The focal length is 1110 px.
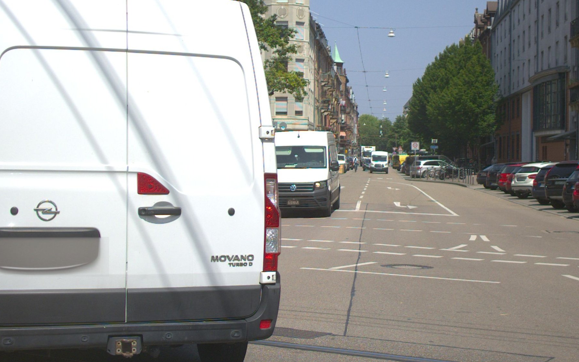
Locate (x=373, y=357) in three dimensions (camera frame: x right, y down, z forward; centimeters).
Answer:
(64, 134, 852)

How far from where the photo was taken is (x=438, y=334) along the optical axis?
964 cm

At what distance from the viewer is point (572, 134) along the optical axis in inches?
2719

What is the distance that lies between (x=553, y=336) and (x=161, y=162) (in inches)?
187

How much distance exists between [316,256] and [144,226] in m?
11.6

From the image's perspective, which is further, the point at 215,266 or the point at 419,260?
the point at 419,260

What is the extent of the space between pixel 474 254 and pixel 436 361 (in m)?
11.2

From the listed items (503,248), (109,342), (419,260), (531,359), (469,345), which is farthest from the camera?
(503,248)

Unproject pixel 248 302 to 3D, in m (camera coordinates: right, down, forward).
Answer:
(-0.25, 0.72, 6.62)

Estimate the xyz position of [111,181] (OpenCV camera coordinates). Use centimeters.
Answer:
(-102, 1, 635)

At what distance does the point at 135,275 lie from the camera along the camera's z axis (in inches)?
252

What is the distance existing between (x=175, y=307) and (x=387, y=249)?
13.3 metres

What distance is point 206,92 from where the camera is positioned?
6609 mm

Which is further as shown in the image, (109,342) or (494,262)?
(494,262)

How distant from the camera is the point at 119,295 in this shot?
6.37 m

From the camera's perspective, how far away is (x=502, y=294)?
1304 centimetres

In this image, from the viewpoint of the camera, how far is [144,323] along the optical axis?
253 inches

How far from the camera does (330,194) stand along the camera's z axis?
31.9m

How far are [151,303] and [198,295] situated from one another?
0.32 m

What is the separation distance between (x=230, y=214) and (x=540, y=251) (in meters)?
14.9

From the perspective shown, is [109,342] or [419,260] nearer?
[109,342]

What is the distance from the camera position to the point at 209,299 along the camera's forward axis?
21.4 ft

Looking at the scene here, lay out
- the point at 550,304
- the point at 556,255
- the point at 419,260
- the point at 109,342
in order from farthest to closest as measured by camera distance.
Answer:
the point at 556,255 → the point at 419,260 → the point at 550,304 → the point at 109,342
